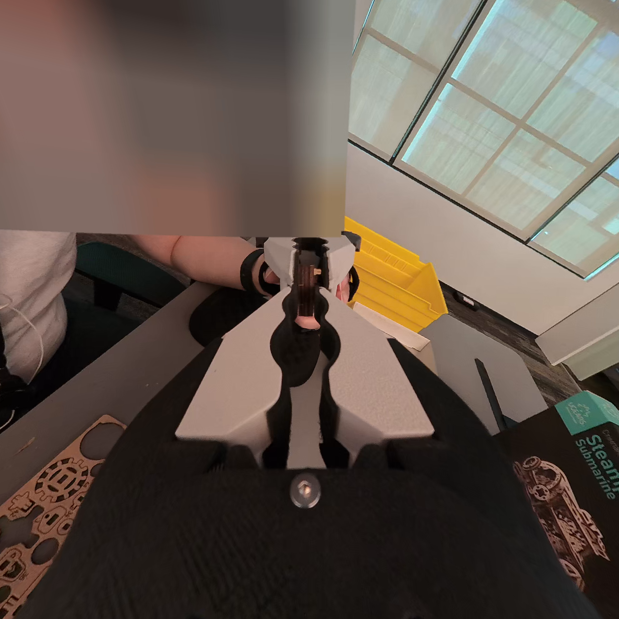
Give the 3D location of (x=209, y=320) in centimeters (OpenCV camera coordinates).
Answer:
(-13.5, 1.5, 35.0)

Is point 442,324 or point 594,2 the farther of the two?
point 594,2

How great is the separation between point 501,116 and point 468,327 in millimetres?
2466

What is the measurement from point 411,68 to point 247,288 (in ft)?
9.11

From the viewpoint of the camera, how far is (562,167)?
87.29 inches

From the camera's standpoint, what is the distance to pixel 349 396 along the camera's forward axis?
73 millimetres

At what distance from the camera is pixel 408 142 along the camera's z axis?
2.37 metres

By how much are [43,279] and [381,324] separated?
1.606 ft

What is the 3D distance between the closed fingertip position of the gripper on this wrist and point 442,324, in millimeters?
603

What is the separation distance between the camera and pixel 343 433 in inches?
2.81

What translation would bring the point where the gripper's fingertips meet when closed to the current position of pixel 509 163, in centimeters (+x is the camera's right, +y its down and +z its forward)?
(176.4, -126.9, 213.5)

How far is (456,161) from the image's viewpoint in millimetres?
2362

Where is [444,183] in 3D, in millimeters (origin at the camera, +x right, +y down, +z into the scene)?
(1283, -1203, 2475)

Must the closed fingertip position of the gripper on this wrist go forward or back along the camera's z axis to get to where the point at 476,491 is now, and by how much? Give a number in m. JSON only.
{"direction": "back", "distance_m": 0.100}

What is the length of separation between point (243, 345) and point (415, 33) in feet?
9.86

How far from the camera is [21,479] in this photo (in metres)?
0.20

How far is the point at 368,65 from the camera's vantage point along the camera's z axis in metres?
2.17

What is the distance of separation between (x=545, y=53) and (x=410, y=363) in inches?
123.27

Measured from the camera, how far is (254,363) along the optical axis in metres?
0.08

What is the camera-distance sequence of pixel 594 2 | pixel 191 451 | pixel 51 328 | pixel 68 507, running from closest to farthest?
1. pixel 191 451
2. pixel 68 507
3. pixel 51 328
4. pixel 594 2

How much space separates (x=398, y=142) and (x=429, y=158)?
328 millimetres

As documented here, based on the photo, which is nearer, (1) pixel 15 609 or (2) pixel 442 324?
(1) pixel 15 609

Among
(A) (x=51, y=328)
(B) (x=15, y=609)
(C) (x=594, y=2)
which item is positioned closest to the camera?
(B) (x=15, y=609)

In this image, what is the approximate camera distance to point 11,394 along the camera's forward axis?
0.28m

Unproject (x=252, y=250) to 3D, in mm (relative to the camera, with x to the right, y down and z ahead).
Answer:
(-82, -85, 370)

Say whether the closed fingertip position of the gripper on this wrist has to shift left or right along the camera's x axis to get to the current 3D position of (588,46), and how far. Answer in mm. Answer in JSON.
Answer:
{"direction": "right", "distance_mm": 1976}

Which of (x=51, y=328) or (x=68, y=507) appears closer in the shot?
(x=68, y=507)
